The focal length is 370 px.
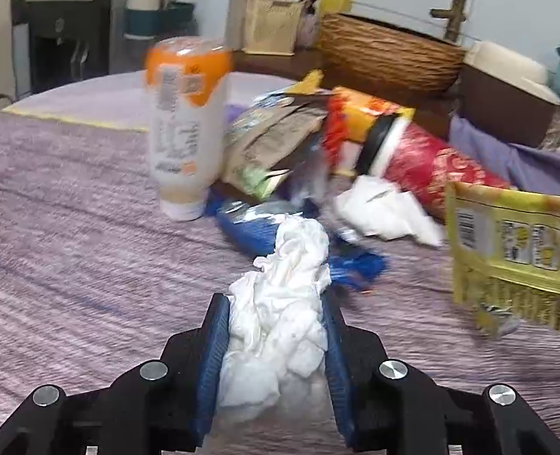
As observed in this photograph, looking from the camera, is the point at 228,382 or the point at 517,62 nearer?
the point at 228,382

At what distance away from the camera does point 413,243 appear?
0.331m

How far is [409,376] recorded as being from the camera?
7.5 centimetres

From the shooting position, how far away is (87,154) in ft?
1.174

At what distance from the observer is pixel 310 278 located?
130 millimetres

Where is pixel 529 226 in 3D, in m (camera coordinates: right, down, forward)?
(0.140, 0.001, 0.171)

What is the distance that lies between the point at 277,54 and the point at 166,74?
0.789 metres

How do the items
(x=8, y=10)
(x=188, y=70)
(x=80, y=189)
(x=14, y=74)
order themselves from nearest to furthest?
1. (x=188, y=70)
2. (x=80, y=189)
3. (x=8, y=10)
4. (x=14, y=74)

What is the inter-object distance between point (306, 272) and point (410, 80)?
28.81 inches

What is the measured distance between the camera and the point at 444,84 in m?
0.749

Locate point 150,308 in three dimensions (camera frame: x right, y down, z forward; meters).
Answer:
(-0.084, 0.054, 0.225)

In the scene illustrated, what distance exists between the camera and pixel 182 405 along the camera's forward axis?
2.79 inches

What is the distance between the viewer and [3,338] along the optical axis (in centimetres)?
17.5

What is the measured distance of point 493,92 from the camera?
0.599 meters

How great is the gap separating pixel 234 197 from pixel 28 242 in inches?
6.84

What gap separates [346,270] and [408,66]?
63.9 centimetres

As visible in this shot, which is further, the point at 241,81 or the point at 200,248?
the point at 241,81

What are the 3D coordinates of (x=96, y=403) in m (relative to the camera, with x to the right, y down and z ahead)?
(-0.042, 0.041, 0.070)

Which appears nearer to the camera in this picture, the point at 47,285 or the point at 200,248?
the point at 47,285

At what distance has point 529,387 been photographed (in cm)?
21.2

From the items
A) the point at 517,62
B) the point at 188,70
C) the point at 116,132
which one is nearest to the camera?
the point at 188,70

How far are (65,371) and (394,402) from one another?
0.187 metres

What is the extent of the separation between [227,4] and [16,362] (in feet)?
2.913
